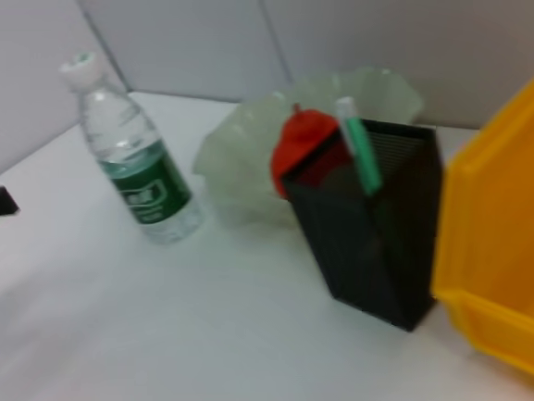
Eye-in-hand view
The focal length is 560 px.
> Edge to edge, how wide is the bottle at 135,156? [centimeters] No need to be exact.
roughly 6 centimeters
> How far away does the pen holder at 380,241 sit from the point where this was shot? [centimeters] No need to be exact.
roughly 32 centimeters
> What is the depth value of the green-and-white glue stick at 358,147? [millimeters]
roughly 365 millimeters
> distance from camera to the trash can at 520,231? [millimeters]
roughly 330 millimeters
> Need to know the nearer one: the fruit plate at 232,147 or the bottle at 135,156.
the bottle
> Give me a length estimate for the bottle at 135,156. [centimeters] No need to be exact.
roughly 18 centimeters
